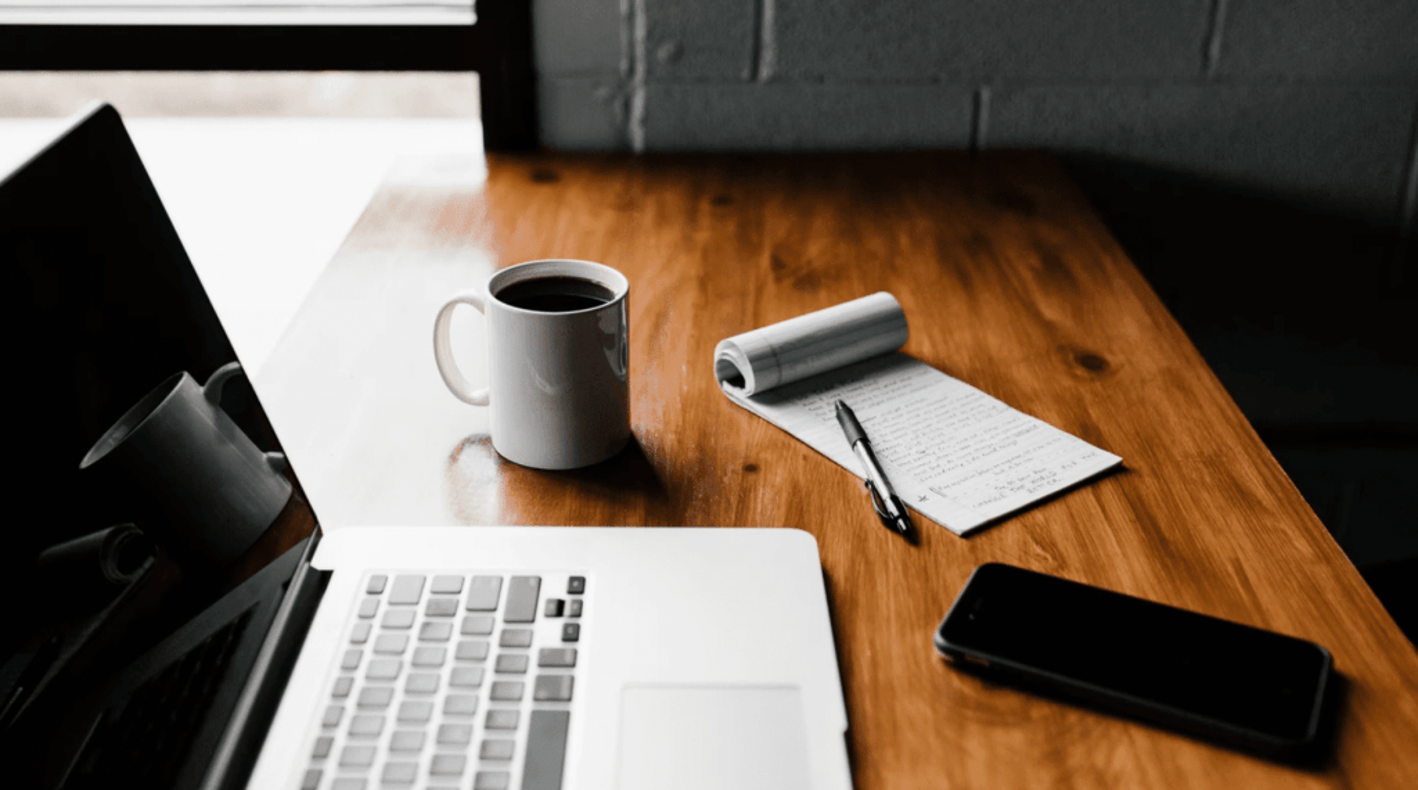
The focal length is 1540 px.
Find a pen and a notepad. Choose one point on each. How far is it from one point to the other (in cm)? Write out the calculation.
Pen: pixel (874, 474), depth ≈ 67.5 cm
Notepad: pixel (902, 415), depth ≈ 73.8 cm
Gap across the image ≈ 3.2 cm
Depth gap = 73.8 − 67.5 = 6.3 cm
Total distance = √(gap across the image² + depth gap²) = √(3.2² + 6.3²) = 7.1 cm
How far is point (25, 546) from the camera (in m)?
0.46
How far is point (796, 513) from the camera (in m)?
0.66
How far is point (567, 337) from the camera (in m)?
0.65
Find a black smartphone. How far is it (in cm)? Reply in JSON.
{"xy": [1138, 660], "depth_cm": 56.3}
